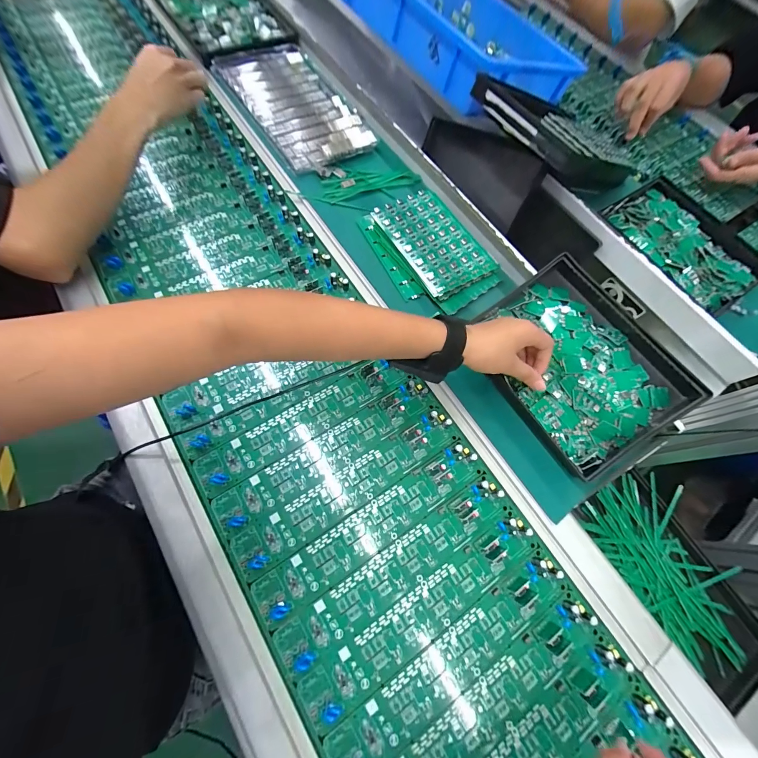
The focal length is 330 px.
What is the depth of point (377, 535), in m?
0.350
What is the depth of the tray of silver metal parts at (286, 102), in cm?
56.8
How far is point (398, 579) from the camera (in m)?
0.337
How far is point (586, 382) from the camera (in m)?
0.370
